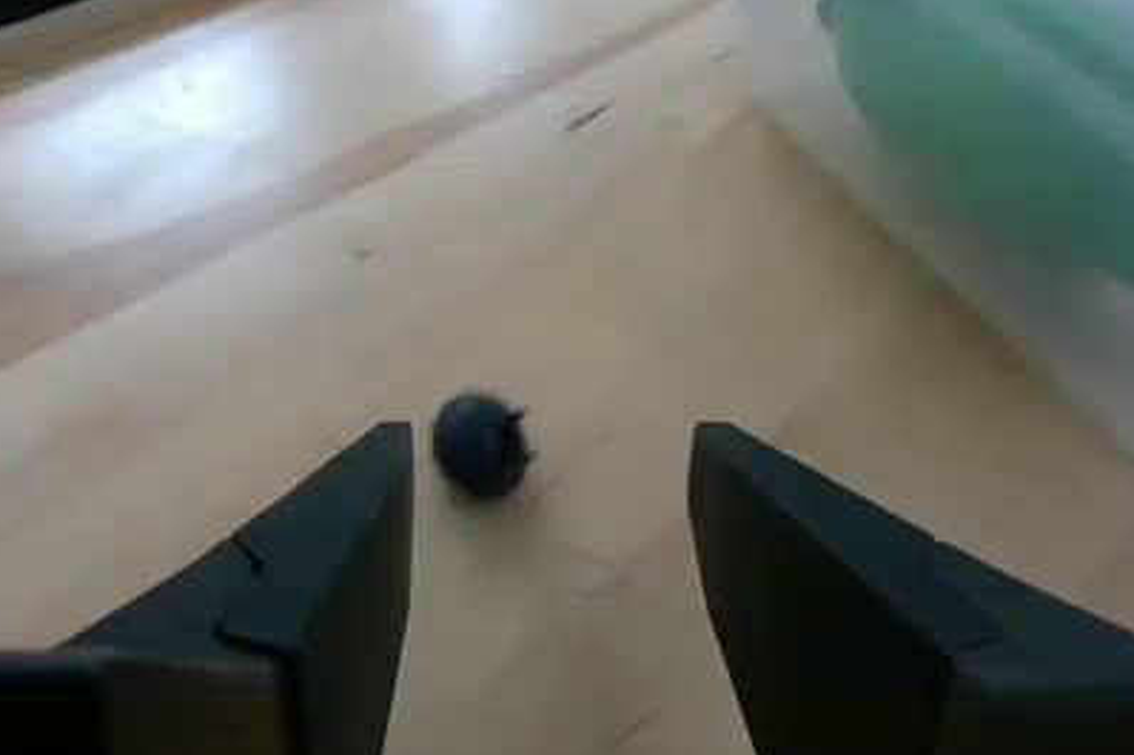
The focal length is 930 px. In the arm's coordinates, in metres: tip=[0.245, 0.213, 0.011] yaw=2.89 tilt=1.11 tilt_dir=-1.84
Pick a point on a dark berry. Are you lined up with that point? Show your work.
Dark berry: at (480, 443)
Going straight down, the gripper lands at: (547, 590)
Error right in the picture ≈ -0.010 m
Error up in the picture ≈ 0.019 m
Picture right, in the arm's axes = (cos(yaw), sin(yaw)) = (cos(2.89), sin(2.89)) = (-0.969, 0.249)
Picture up, in the arm's axes = (-sin(yaw), cos(yaw)) = (-0.249, -0.969)
Move = error right · picture right + error up · picture up = -0.010 · (-0.969, 0.249) + 0.019 · (-0.249, -0.969) = (0.005, -0.021) m
New position = tip + move = (0.245, 0.213) + (0.005, -0.021) = (0.250, 0.192) m
Distance to move = √(0.005² + (-0.021)²) = 0.022 m
Lined up (within 0.02 m)? 0.022 ≥ 0.02, so no
